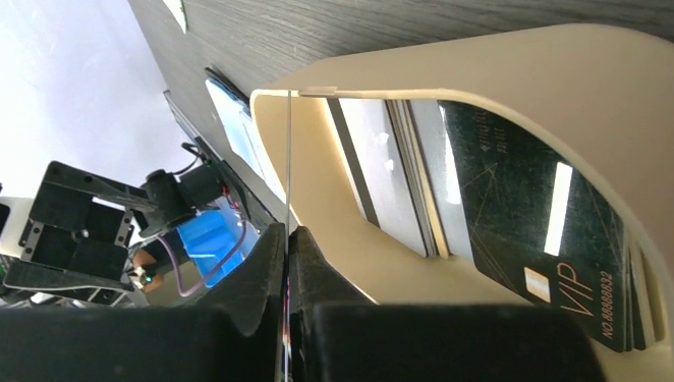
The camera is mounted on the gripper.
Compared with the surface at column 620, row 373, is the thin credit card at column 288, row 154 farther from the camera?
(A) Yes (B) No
(A) Yes
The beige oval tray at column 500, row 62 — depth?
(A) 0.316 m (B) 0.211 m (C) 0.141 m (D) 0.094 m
(D) 0.094 m
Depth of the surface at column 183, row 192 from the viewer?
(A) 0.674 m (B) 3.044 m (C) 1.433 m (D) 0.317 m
(A) 0.674 m
